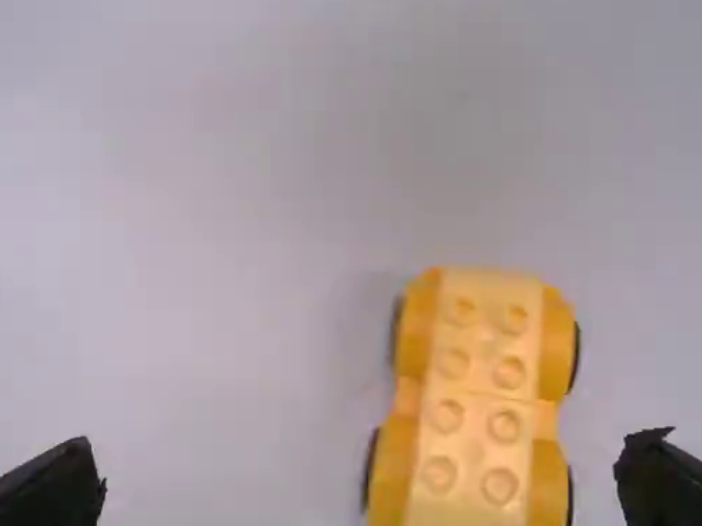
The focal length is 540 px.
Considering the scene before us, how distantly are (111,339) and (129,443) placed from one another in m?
0.04

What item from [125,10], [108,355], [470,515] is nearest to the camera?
[470,515]

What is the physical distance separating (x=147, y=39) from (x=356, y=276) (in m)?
0.18

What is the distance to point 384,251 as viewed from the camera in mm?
213

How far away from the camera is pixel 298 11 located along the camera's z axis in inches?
11.15

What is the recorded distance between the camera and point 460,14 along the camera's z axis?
0.884 ft

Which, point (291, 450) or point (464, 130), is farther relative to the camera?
point (464, 130)

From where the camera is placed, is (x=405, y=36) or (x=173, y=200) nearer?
(x=173, y=200)

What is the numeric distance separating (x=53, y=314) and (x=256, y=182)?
3.86 inches

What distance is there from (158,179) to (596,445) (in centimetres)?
20.4

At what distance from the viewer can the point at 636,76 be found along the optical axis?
0.24 metres

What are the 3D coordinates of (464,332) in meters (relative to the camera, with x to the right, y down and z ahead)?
(0.032, 0.020, 0.154)

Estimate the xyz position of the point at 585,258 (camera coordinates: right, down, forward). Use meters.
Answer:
(0.089, -0.002, 0.203)

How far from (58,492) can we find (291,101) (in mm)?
206

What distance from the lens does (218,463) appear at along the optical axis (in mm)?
183

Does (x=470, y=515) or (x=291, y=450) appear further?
(x=291, y=450)

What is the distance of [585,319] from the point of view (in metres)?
0.19

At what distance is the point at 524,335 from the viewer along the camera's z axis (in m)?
0.15

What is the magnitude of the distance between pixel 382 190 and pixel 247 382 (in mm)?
95

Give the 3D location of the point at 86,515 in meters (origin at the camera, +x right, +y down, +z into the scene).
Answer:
(-0.045, 0.043, 0.090)

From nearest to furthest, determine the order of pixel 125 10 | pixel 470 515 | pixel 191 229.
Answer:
pixel 470 515, pixel 191 229, pixel 125 10

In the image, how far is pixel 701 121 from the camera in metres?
0.23

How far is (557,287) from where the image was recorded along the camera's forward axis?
7.83 inches
